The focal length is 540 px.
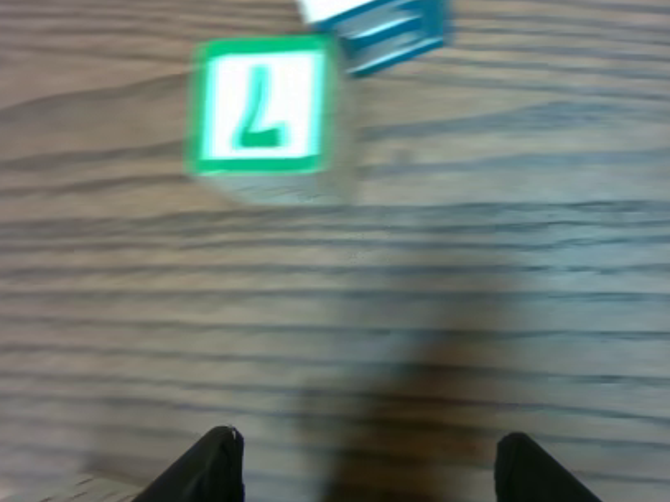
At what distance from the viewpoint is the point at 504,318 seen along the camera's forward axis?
125mm

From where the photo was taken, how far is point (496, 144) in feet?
0.43

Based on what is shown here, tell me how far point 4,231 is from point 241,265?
73 mm

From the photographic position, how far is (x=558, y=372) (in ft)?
0.39

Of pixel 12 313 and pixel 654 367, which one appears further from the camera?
pixel 12 313

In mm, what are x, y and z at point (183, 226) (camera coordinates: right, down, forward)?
(-40, -7, 149)

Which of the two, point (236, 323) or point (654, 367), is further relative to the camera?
point (236, 323)

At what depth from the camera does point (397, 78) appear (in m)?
0.14

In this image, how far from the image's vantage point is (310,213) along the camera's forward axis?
0.14 m

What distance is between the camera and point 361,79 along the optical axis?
0.14m

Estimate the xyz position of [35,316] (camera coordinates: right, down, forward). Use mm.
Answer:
(-83, 18, 156)

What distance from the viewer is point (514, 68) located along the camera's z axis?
13.3 centimetres

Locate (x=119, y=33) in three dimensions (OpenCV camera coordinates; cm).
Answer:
(-6.2, -6.3, 16.2)

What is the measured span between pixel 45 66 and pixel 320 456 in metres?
0.14

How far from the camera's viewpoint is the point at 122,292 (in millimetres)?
150

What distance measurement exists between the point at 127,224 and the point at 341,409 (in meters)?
0.08

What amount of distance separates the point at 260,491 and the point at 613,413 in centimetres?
8.7

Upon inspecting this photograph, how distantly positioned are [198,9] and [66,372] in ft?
0.35

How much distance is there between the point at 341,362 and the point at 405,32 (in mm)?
81

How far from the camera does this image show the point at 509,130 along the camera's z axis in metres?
0.13

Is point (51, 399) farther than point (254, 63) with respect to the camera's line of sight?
Yes
